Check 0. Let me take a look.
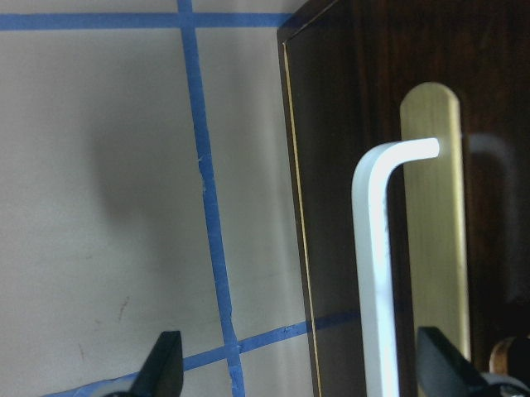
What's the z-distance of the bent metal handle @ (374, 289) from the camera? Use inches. About 5.7 inches
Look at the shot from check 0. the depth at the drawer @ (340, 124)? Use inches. About 8.5 inches
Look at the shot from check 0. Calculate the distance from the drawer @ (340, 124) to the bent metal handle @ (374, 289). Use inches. About 4.1 inches
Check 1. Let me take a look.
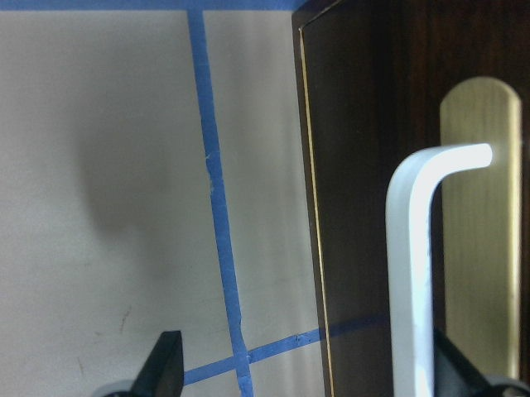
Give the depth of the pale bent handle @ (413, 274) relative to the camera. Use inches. About 4.9 inches
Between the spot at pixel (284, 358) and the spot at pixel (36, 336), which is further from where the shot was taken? The spot at pixel (284, 358)
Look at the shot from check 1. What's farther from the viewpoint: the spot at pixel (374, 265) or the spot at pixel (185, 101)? The spot at pixel (185, 101)
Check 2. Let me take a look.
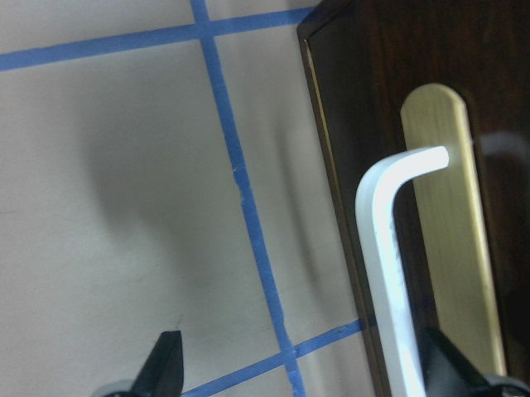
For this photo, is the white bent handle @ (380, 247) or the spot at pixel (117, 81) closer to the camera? The white bent handle @ (380, 247)
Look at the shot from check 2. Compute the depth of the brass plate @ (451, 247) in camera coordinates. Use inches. About 6.4 inches
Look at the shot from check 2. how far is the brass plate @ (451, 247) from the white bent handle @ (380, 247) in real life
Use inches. About 1.5 inches
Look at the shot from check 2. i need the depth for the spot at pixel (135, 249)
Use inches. About 10.0 inches
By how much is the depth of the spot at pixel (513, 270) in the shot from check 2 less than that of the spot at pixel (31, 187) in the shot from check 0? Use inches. 3.7 inches
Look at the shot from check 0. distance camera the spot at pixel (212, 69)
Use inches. About 10.6 inches
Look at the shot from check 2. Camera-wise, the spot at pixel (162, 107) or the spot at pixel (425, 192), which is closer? The spot at pixel (425, 192)
